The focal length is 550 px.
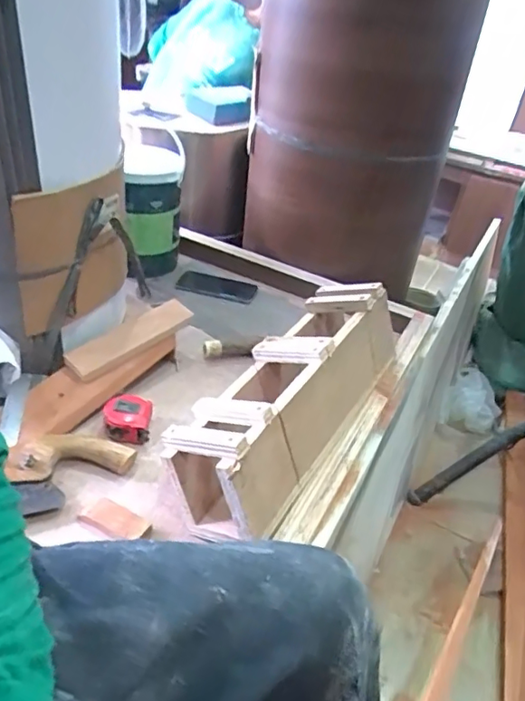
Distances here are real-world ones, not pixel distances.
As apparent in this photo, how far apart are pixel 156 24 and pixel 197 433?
73.90 inches

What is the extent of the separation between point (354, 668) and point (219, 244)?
2.950 feet

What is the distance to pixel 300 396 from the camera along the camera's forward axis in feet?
2.14

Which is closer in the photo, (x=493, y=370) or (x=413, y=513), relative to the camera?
(x=413, y=513)

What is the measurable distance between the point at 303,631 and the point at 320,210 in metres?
0.93

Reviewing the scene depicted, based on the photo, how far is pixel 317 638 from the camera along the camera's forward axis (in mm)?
404

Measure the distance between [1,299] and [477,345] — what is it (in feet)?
4.14

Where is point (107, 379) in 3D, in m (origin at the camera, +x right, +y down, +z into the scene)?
(-0.226, 0.043, 0.804)

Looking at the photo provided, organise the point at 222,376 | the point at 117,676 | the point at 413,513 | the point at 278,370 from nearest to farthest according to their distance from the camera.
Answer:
the point at 117,676
the point at 278,370
the point at 222,376
the point at 413,513

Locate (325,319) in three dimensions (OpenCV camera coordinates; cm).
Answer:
(9.7, -4.8, 84.9)

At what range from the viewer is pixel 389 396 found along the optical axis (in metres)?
0.84

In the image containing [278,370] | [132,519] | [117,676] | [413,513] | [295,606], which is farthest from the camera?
[413,513]

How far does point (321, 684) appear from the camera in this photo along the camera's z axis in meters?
0.41

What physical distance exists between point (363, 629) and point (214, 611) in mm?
124

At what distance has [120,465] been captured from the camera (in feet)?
2.31

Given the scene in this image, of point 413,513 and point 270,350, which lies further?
point 413,513

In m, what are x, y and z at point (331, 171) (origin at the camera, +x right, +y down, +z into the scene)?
(0.130, -0.336, 1.040)

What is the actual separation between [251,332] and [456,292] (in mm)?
451

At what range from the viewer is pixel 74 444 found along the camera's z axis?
0.70 meters

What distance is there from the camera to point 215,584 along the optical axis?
0.41 metres

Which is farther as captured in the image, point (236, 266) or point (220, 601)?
point (236, 266)

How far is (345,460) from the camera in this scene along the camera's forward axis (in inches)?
28.12

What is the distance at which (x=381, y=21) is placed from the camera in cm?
67.6
